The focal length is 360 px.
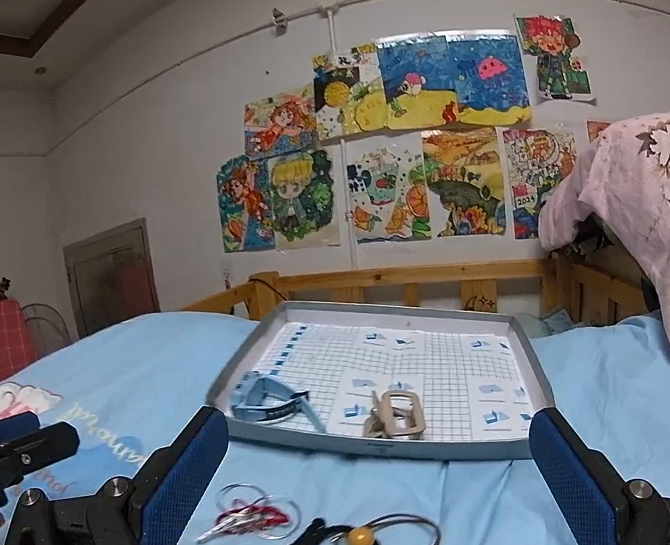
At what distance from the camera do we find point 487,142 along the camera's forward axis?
1064mm

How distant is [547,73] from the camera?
949mm

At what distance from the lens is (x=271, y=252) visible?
4.522ft

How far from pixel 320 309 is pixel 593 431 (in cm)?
40.1

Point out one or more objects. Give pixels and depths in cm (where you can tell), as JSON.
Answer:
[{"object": "beige watch", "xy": [400, 415]}, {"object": "grey shallow tray", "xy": [384, 447], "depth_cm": 28.7}, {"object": "wooden bed rail", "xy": [419, 278], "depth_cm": 115.7}, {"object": "red cord", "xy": [251, 514]}, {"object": "blue watch", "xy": [268, 400], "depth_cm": 36.5}]

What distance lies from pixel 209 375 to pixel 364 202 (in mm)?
928

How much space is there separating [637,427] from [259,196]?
4.411 ft

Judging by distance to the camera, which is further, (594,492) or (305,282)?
(305,282)

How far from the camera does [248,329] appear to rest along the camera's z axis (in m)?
0.518

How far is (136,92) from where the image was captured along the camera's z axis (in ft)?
4.950

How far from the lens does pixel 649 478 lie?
0.513ft

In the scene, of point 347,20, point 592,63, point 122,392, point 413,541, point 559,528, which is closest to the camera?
point 559,528

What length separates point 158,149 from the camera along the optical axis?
1.496 m

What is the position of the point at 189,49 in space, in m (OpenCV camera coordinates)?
(-0.714, -1.067, 1.372)

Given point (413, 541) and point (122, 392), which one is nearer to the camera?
point (413, 541)

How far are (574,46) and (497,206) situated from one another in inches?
28.19

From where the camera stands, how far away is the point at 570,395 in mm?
311

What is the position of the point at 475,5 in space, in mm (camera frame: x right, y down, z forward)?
(473, -1006, 981)
